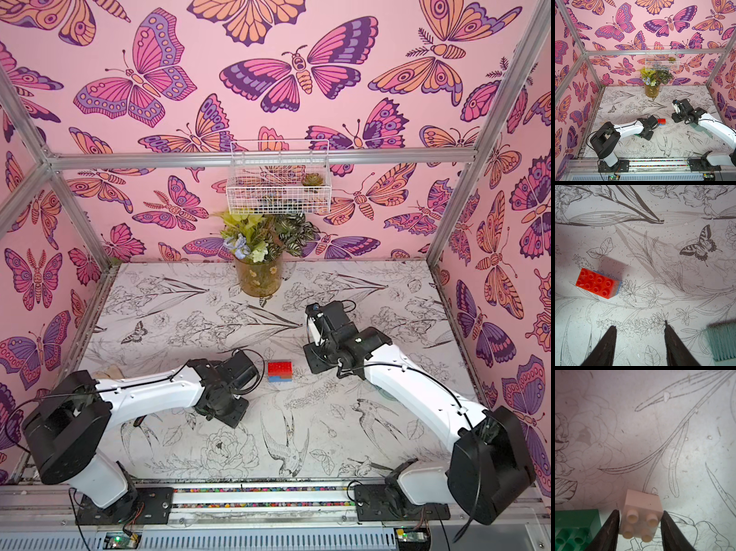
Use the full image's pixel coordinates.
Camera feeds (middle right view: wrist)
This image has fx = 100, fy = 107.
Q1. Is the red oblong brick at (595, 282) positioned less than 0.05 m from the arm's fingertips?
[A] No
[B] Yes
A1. A

